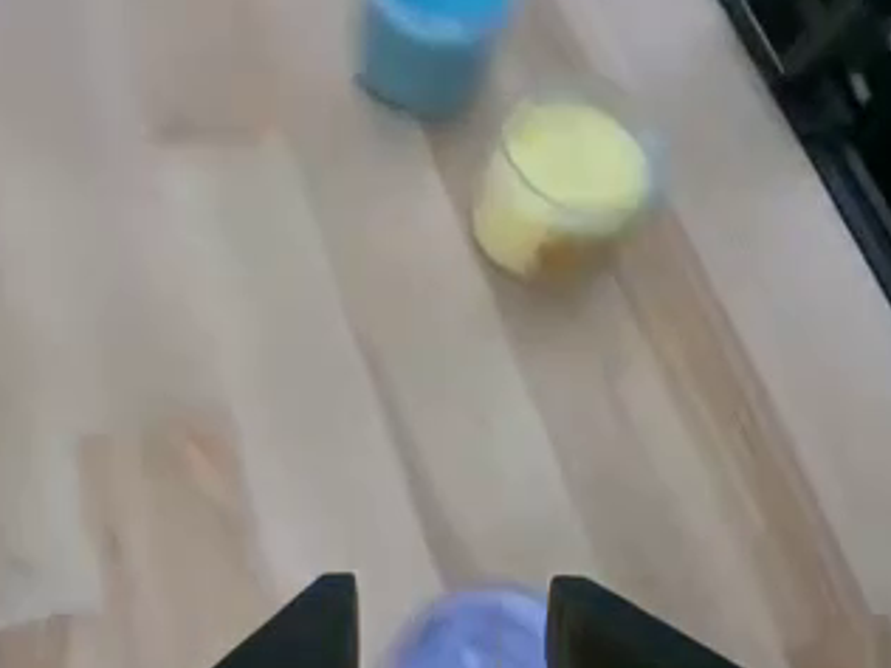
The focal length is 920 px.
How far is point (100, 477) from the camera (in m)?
0.25
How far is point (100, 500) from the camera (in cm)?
25.0
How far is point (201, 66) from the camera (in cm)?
31.2
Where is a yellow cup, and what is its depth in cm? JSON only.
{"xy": [570, 176], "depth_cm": 27.1}
